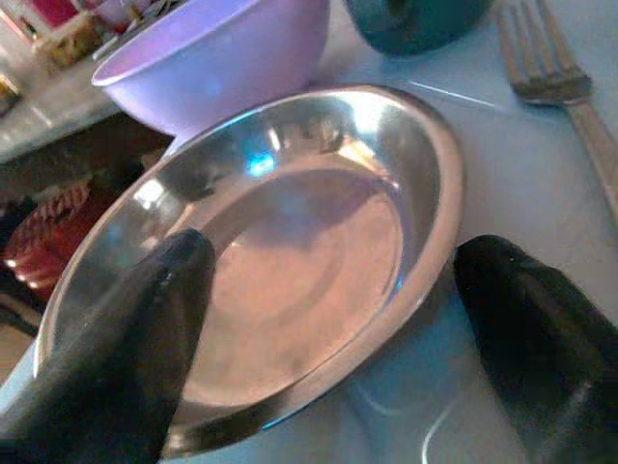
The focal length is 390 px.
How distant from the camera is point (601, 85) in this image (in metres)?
0.129

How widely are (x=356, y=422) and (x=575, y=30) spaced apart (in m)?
0.169

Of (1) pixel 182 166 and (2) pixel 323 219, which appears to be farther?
(1) pixel 182 166

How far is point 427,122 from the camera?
11.7cm

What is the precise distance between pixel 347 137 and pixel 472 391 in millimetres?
101

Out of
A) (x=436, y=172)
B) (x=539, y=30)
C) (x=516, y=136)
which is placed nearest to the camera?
(x=436, y=172)

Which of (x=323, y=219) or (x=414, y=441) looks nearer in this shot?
(x=414, y=441)

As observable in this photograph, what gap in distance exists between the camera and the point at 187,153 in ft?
0.582

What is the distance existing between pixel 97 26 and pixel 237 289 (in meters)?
1.007

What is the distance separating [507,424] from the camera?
0.252 feet

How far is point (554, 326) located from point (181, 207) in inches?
5.99

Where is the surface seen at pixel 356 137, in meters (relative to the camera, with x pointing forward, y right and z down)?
(0.151, 0.018, -0.034)

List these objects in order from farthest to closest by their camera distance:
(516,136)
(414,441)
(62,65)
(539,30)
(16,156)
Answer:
(62,65)
(16,156)
(539,30)
(516,136)
(414,441)

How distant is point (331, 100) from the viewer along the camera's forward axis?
151mm

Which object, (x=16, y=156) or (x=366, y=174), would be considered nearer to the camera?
(x=366, y=174)

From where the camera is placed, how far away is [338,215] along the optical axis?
14.5 centimetres

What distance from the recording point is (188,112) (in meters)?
0.190

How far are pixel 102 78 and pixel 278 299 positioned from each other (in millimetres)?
176

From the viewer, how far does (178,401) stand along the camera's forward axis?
0.257ft

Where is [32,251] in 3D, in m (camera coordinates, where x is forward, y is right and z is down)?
(0.916, -0.649, 0.060)

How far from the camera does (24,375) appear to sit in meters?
0.172

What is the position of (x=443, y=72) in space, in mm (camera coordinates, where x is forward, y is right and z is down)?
(174, 60, -68)

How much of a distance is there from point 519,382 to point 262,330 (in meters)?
0.078
